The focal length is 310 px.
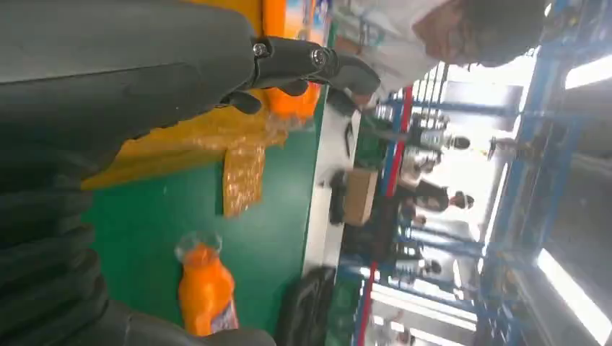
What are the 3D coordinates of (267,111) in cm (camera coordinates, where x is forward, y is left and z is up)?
(56.2, 7.9, 11.5)

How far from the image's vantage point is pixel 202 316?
41.5 centimetres

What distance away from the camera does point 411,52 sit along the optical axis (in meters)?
0.956

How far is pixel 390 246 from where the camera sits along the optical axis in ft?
6.120

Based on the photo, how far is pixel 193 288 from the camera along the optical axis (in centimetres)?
41.6

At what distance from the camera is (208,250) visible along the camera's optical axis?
436 mm

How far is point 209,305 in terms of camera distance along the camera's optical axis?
16.62 inches

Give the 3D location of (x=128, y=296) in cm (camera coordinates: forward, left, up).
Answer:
(36.4, 21.8, -14.6)

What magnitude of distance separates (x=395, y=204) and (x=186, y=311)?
1.536 m

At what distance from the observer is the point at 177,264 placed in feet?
1.413

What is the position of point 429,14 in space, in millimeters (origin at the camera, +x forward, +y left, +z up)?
(854, -330, 447)

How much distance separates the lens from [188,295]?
415 mm

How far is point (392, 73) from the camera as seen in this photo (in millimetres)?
1032
